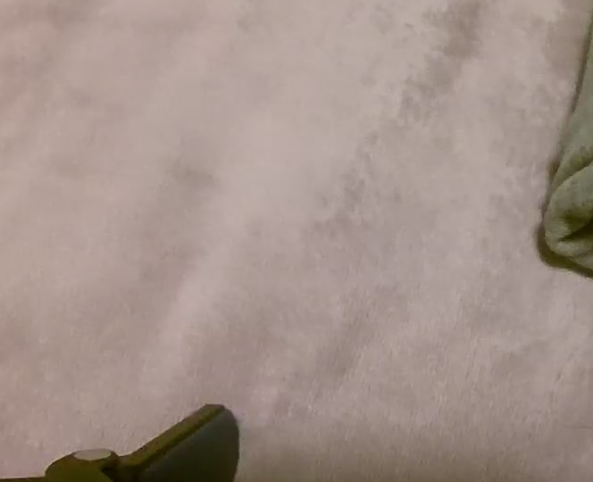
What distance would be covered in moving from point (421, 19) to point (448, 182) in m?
0.085

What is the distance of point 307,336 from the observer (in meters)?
0.174

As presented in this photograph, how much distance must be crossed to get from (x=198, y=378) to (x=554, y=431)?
9.3 centimetres

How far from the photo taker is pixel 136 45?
0.782ft

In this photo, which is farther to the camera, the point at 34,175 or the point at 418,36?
the point at 418,36

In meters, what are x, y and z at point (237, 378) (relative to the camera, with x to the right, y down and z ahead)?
(-0.016, 0.034, 0.167)

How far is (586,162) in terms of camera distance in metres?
0.173

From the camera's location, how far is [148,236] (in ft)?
0.627

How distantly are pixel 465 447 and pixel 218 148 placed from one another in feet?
0.385

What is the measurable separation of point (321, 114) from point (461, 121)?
4.8 centimetres

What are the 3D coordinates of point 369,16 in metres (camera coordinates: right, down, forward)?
(0.026, -0.088, 0.252)

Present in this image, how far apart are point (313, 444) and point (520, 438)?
0.175 ft

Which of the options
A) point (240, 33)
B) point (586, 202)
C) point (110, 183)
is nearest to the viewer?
point (586, 202)

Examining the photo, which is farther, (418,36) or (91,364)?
(418,36)

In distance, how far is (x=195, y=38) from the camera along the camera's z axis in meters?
0.242

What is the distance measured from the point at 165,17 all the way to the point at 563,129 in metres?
0.156

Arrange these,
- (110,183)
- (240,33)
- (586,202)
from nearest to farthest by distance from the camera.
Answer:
(586,202) → (110,183) → (240,33)

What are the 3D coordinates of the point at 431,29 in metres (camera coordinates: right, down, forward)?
(0.050, -0.083, 0.249)

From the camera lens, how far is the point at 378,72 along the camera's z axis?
232 millimetres

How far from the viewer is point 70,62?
23.3cm

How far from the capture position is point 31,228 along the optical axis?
19.0 centimetres

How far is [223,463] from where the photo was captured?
13.8cm
